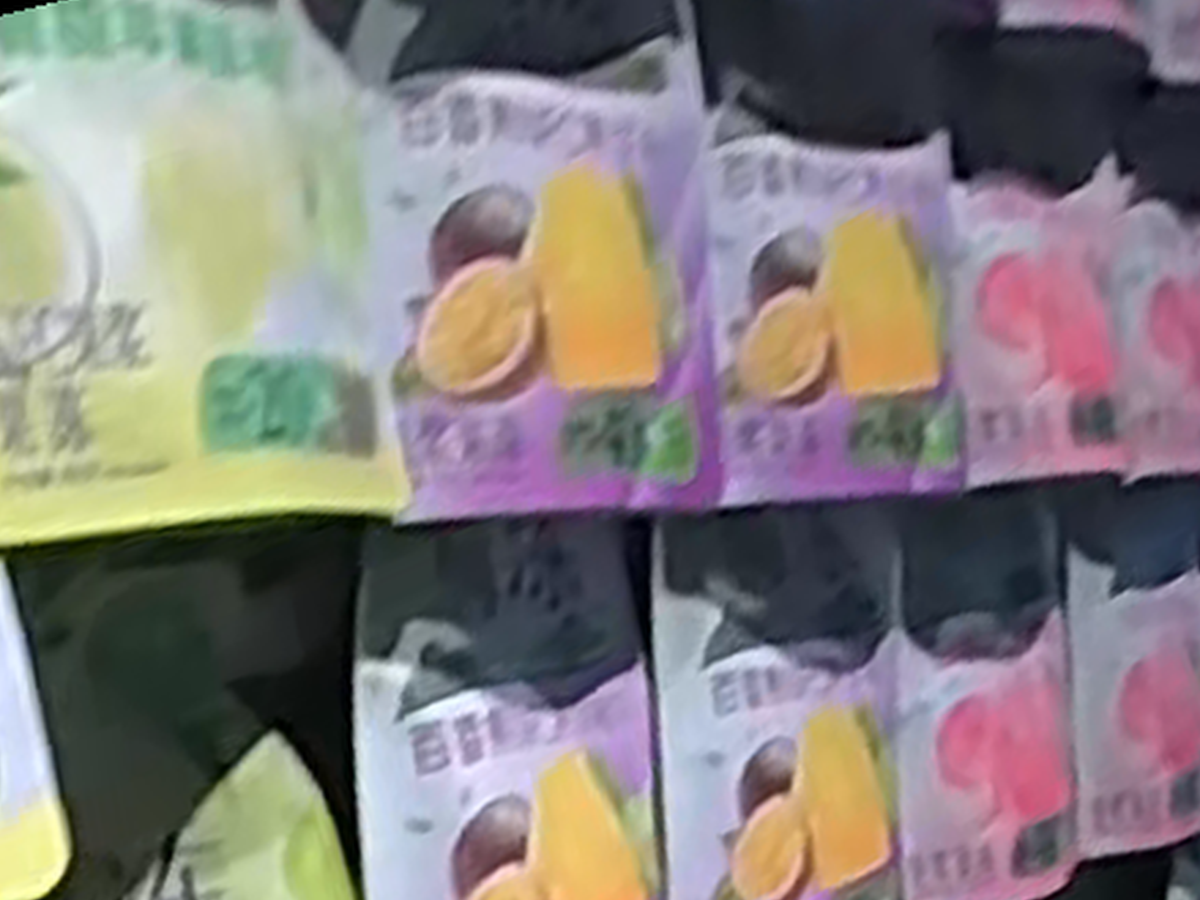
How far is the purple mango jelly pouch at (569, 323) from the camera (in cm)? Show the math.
Edges: (549, 80), (549, 512)
Actual size ≈ 10.1 cm
Apparent size = 512 - 80 = 432 px
Focal length ≈ 2180 px
Depth = focal length × actual size / apparent size = 2180 × 10.1 / 432 = 51.0 cm
